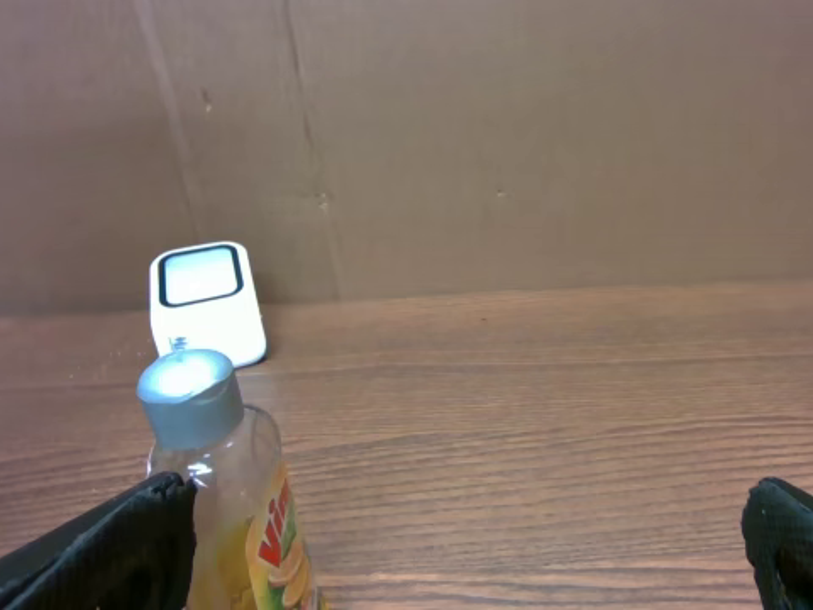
- Question for the scene: gripper goes 20 centimetres ahead in its facing direction — is the bottle near column 224, row 492 still beyond it?
- No.
- What left-right shift would put the TCP in line with the bottle near column 224, row 492? Say it as you would aloud.
- Nine centimetres to the left.
